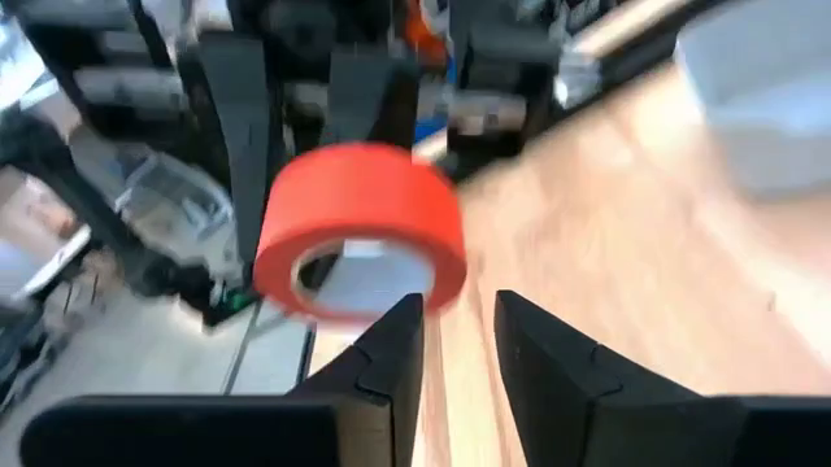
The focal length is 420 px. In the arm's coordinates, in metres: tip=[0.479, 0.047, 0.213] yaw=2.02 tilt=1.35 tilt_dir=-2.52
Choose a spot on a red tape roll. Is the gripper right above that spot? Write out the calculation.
Red tape roll: at (353, 192)
Going straight down, the gripper lands at: (457, 307)
Gap right in the picture ≈ -0.003 m
Gap up in the picture ≈ 0.008 m
Picture right, in the arm's axes = (cos(yaw), sin(yaw)) = (cos(2.02), sin(2.02)) = (-0.434, 0.901)
Picture up, in the arm's axes = (-sin(yaw), cos(yaw)) = (-0.901, -0.434)
Move = gap right * picture right + gap up * picture up = -0.003 * (-0.434, 0.901) + 0.008 * (-0.901, -0.434) = (-0.006, -0.006) m
Target = tip + move = (0.479, 0.047) + (-0.006, -0.006) = (0.473, 0.041) m
Length of the move = sqrt((-0.006)^2 + (-0.006)^2) = 0.008 m
Lined up (within 0.02 m)? 0.008 < 0.02, so yes
